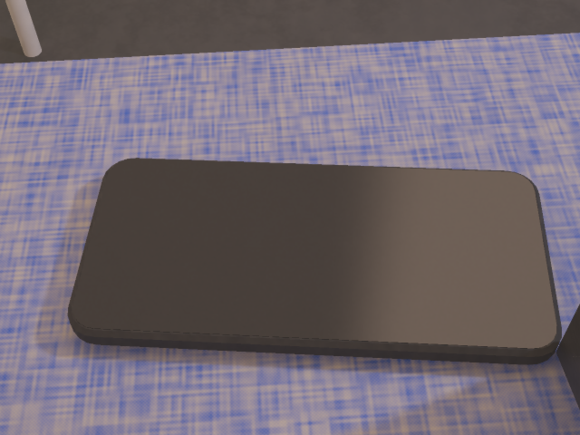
<question>I need to know which of the point at (145, 299) and the point at (155, 30) is farther from the camera.
[a] the point at (145, 299)
[b] the point at (155, 30)</question>
<answer>b</answer>
<question>Distance of the phone seen at (318, 262) from the lens?
[a] 26 cm
[b] 48 cm</question>
<answer>a</answer>
<question>Can you tell how far the point at (388, 229) is from the camera?
[a] 12 cm
[b] 27 cm
[c] 18 cm</question>
<answer>b</answer>
<question>The point at (367, 284) — depth?
[a] 7 cm
[b] 26 cm
[c] 51 cm
[d] 13 cm</question>
<answer>b</answer>
